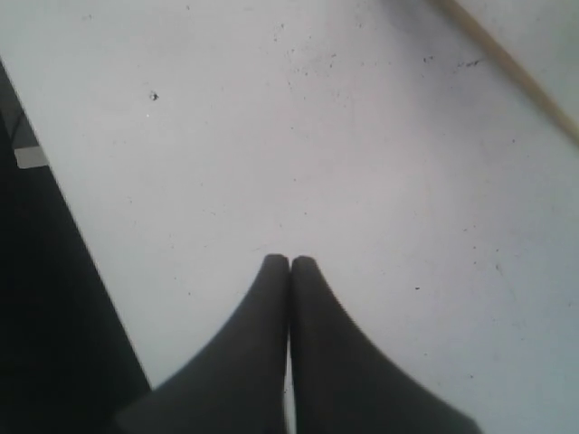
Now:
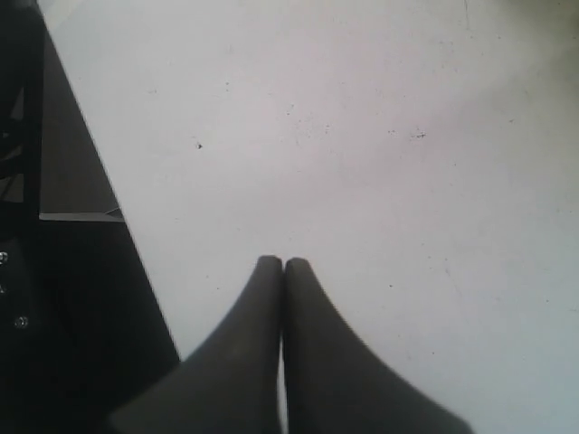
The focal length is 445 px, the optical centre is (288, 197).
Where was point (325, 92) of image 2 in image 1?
[328, 3]
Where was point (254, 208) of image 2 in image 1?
[233, 183]
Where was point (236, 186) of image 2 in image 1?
[208, 153]
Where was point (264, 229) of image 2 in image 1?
[247, 212]
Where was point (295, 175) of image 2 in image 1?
[287, 134]
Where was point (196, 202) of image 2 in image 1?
[156, 178]
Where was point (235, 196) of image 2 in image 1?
[207, 167]
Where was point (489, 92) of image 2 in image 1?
out of view
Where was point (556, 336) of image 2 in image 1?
out of view
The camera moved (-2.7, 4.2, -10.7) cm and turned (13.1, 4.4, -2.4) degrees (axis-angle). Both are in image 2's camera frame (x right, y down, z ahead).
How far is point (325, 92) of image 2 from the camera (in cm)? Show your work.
Match in image 1: (328, 3)
Lens distortion: small
Without the rotation = (328, 3) rotated by (-13.1, -4.4, 2.4) degrees = (298, 116)
Parallax in x = 298 - 325 = -27 px
Pixels from centre = 298 - 288 = 10 px
Depth = (focal length * move right - pixels from centre * move ahead) / parallax = (445 * (-2.7) - 10 * (-10.7)) / (-27) = (-1201.5 - (-107)) / (-27) = -1094.5 / (-27) = 40.5 cm
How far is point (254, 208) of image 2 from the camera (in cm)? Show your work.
Match in image 1: (233, 183)
Lens distortion: small
Without the rotation = (233, 183) rotated by (-13.1, -4.4, 2.4) degrees = (195, 283)
Parallax in y = 283 - 208 = 75 px
Pixels from centre = 283 - 197 = 86 px
Depth = (focal length * move down - pixels from centre * move ahead) / parallax = (445 * 4.2 - 86 * (-10.7)) / 75 = (1869 - (-920.2)) / 75 = 2789.2 / 75 = 37.2 cm
